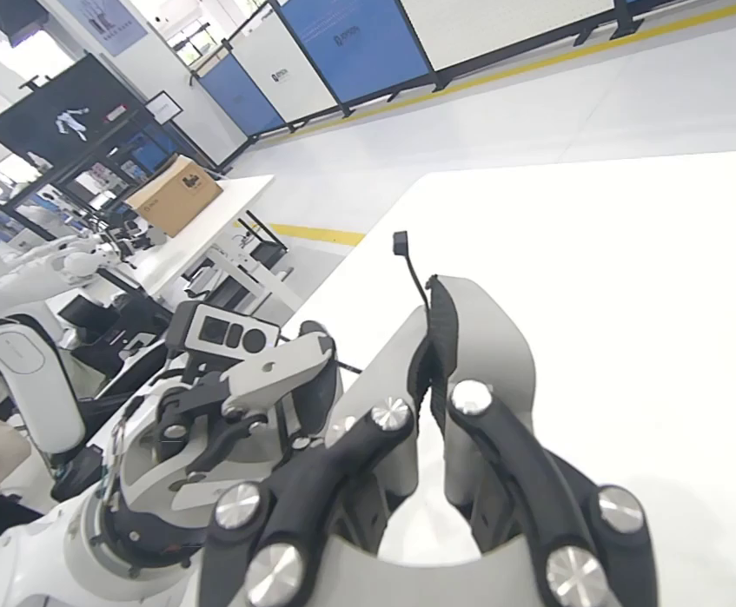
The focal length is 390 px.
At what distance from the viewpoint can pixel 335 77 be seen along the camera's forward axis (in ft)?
11.678

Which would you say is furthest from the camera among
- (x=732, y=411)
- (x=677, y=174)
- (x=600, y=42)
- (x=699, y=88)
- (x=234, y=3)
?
(x=234, y=3)

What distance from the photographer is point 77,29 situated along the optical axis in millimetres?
3802

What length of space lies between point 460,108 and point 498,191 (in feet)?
7.462

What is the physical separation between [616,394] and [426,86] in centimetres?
337.2

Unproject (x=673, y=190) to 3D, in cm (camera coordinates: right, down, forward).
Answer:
(30.9, -11.6, 33.1)

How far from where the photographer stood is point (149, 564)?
9.92 inches

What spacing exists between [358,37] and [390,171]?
1313 millimetres

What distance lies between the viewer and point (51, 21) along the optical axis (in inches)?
147.27

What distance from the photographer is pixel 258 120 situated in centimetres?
465.1

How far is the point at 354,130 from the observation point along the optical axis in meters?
3.404

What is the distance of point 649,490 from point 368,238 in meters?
0.554

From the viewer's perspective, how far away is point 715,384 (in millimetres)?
219

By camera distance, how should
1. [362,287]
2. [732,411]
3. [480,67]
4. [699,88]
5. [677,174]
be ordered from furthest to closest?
[480,67], [699,88], [362,287], [677,174], [732,411]

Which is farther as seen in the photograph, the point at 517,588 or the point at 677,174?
the point at 677,174

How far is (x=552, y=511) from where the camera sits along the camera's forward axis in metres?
0.061

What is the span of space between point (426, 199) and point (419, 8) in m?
2.604

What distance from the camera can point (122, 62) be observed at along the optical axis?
4.029m

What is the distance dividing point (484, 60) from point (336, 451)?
308.7 centimetres

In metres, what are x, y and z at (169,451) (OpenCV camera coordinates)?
(-0.096, 0.075, 0.227)

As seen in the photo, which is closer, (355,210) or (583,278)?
(583,278)

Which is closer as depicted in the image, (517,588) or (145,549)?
(517,588)

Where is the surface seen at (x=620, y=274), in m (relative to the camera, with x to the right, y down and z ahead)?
(0.236, -0.027, 0.317)
